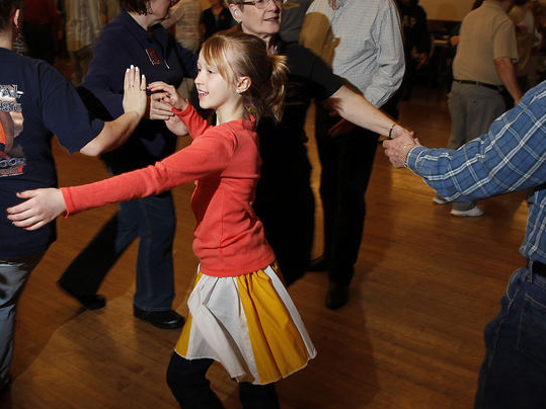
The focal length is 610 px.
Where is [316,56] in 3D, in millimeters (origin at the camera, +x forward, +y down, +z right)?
(2392, -567, 163)

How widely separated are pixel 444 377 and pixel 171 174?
1675mm

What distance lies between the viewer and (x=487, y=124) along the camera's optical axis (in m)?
4.55

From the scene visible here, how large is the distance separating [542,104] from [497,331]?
1.85ft

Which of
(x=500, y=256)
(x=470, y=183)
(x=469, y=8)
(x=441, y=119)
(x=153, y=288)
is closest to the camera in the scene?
(x=470, y=183)

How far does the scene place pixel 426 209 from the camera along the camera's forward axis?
4698mm

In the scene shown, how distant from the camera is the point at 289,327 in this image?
5.20 feet

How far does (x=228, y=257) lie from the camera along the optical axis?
156 centimetres

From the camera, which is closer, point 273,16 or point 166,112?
point 166,112

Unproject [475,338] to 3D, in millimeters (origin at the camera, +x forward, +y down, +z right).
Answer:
(2871, 618, 924)

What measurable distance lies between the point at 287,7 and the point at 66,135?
1.47 metres

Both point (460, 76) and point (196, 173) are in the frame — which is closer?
point (196, 173)

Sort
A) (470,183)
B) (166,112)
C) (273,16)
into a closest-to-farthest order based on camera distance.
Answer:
(470,183), (166,112), (273,16)

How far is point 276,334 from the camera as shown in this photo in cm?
156

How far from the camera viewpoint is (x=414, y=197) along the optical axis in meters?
4.95

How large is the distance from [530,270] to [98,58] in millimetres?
1672

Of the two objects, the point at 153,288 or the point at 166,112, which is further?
the point at 153,288

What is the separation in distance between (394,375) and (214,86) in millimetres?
1536

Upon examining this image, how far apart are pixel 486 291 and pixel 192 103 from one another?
2.02 meters

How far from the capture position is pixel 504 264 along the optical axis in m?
3.74

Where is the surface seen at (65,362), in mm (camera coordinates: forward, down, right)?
(2446, 651, -853)

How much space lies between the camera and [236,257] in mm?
1563

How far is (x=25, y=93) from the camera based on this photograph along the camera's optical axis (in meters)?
1.63
